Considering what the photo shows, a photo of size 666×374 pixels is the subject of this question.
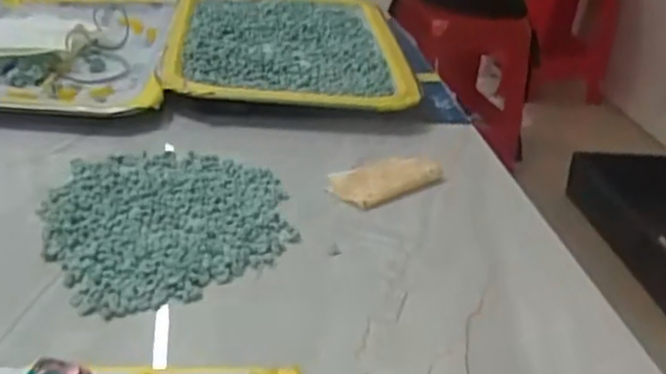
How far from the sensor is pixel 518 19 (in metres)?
2.117

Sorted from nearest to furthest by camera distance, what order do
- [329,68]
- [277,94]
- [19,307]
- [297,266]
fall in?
[19,307] < [297,266] < [277,94] < [329,68]

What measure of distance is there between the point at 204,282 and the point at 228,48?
0.292m

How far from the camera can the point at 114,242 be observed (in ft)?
1.170

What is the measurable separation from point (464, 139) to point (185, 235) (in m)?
0.234

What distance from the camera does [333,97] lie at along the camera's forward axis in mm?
506

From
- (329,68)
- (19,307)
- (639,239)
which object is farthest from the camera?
(639,239)

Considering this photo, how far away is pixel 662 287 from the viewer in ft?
6.094

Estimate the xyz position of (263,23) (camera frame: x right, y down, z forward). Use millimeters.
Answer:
(-66, -153, 665)

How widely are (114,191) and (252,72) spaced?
19.4 cm

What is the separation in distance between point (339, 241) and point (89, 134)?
18.4 centimetres

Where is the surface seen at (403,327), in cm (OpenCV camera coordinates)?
(3.2, 6.4, 33.5)

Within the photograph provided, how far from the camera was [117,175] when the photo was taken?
0.412 metres

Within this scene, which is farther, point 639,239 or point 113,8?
point 639,239

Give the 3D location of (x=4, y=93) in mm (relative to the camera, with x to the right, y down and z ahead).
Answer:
(-232, -66, 499)

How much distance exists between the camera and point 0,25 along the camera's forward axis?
56.8 centimetres

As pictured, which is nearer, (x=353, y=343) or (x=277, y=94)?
(x=353, y=343)

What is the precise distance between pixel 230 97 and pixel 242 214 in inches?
5.02

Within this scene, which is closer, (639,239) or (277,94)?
(277,94)

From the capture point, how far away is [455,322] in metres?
0.344

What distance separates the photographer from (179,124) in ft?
1.606

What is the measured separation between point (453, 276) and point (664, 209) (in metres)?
1.933

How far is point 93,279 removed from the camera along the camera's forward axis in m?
0.332
